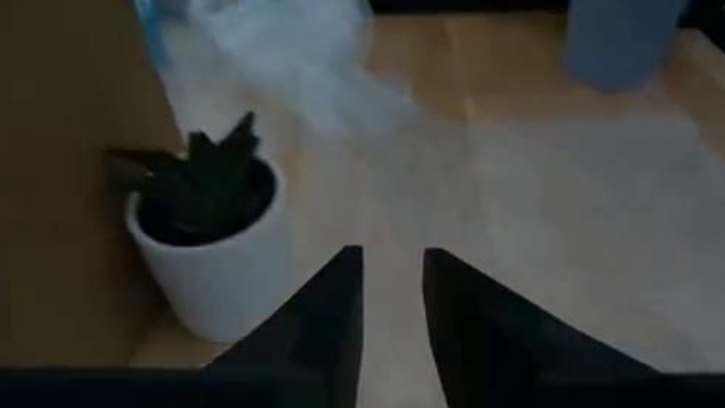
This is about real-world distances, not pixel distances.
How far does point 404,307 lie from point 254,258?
8.9 centimetres

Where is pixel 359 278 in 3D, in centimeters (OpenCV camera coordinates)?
(-0.1, 1.4, 8.9)

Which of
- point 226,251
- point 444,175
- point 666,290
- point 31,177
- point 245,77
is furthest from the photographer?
point 245,77

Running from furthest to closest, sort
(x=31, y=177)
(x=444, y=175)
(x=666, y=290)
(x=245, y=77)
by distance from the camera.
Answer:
(x=245, y=77)
(x=444, y=175)
(x=666, y=290)
(x=31, y=177)

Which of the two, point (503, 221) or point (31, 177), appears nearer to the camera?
point (31, 177)

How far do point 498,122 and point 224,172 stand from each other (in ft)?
0.787

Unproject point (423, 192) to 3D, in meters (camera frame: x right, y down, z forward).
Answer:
(0.041, -0.008, 0.326)

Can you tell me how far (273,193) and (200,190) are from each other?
1.31 inches

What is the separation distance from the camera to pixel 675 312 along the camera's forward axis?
253 millimetres

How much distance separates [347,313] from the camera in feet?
0.240

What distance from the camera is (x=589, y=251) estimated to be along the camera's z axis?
0.931ft

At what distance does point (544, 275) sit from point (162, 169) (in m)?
0.210

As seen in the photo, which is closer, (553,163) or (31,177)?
(31,177)

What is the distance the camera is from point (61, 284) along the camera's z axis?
0.607 feet

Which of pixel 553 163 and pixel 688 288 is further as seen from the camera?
pixel 553 163

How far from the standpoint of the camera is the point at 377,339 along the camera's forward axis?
0.817 ft

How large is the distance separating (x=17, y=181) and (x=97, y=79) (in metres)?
0.061

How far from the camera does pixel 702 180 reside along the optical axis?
32.4 centimetres

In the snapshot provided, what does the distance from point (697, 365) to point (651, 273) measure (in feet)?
0.177

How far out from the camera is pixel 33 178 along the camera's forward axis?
6.60 inches

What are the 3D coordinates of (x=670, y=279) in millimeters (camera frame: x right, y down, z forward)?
(168, 41, 268)

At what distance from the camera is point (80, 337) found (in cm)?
19.9

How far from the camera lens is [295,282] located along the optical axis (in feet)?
0.905
